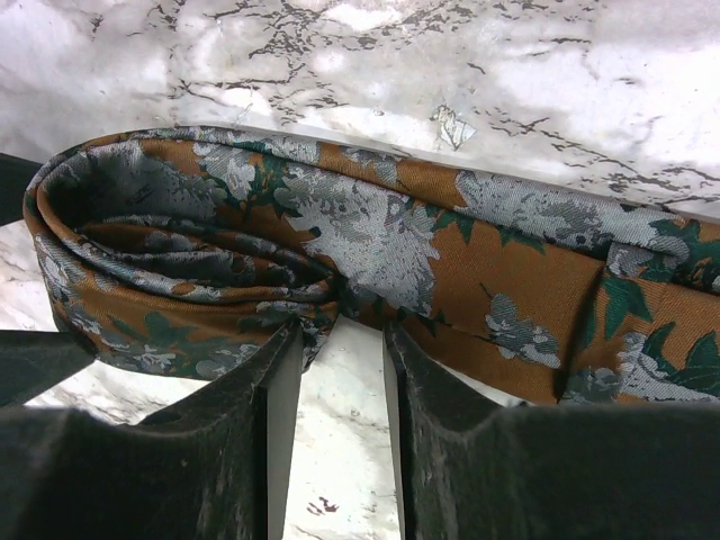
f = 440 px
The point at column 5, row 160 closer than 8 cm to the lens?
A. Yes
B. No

B

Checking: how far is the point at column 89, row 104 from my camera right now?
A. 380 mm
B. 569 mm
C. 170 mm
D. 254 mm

C

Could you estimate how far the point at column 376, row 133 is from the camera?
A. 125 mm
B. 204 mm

A

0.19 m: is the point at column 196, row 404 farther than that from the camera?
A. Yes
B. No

B

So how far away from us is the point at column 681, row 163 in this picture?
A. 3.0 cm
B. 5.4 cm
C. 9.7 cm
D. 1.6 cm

C

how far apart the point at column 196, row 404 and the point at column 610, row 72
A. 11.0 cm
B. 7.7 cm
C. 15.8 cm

A

